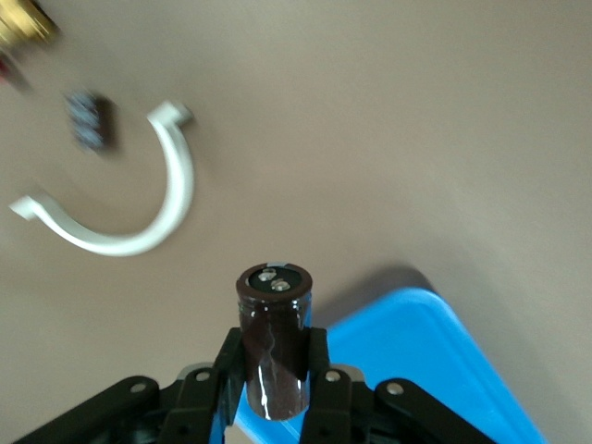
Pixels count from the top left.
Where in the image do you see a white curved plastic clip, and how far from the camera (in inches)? [144, 240], 13.5 in
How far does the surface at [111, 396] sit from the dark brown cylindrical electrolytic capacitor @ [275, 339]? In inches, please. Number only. 2.2
